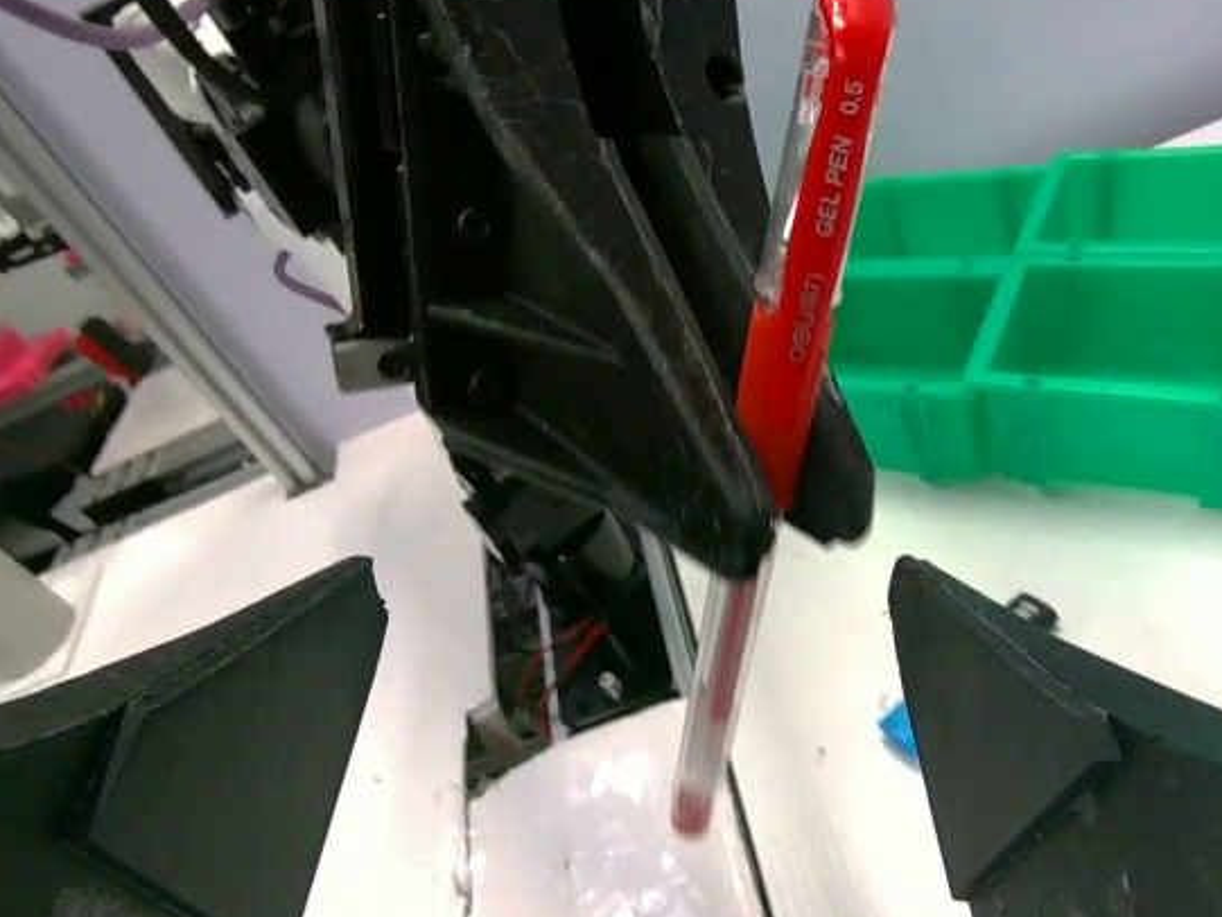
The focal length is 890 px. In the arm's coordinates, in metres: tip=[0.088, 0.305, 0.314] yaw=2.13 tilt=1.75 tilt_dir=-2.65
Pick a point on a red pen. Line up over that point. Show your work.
Red pen: at (852, 19)
Where the gripper would land: (633, 579)
Offset right in the picture: about 0.054 m
Offset up in the picture: about -0.004 m
Picture right, in the arm's axes = (cos(yaw), sin(yaw)) = (cos(2.13), sin(2.13)) = (-0.531, 0.848)
Picture up, in the arm's axes = (-sin(yaw), cos(yaw)) = (-0.848, -0.531)
Move = offset right * picture right + offset up * picture up = 0.054 * (-0.531, 0.848) + (-0.004) * (-0.848, -0.531) = (-0.025, 0.048) m
New position = tip + move = (0.088, 0.305) + (-0.025, 0.048) = (0.063, 0.353) m
Distance to move = sqrt((-0.025)^2 + 0.048^2) = 0.054 m
Lined up already (within 0.02 m)? 0.054 >= 0.02, so no
